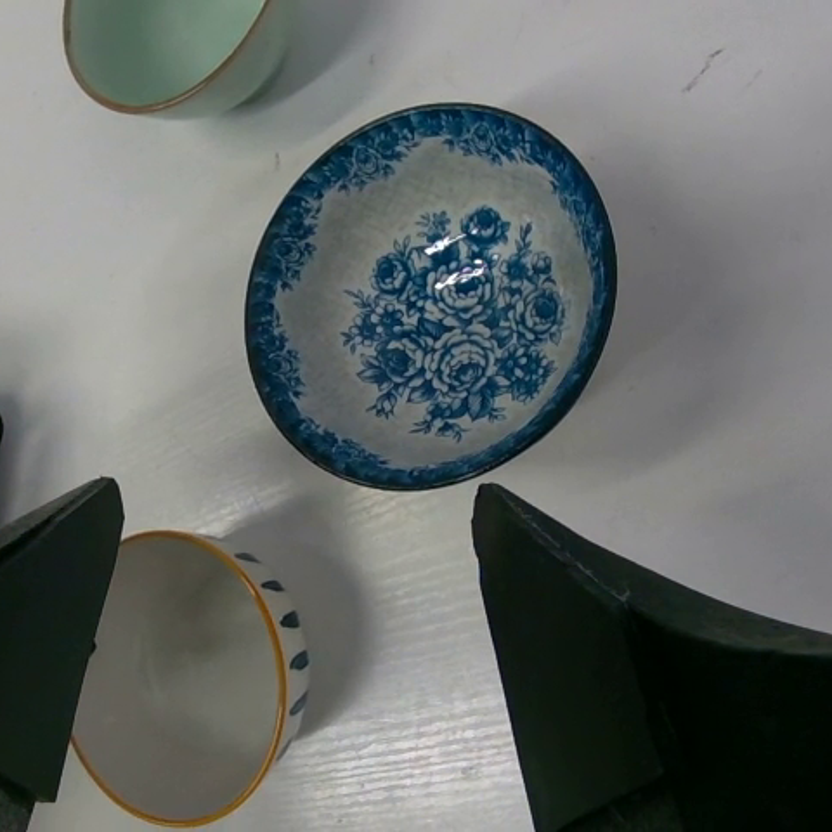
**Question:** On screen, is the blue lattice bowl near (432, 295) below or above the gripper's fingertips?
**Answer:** Above

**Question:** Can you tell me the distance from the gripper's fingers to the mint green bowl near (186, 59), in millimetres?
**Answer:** About 271 mm

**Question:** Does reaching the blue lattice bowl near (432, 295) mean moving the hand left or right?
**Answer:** Right

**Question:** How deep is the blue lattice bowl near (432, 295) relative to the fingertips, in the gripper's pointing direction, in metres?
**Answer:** About 0.113 m

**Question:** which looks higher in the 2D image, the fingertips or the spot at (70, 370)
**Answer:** The spot at (70, 370)

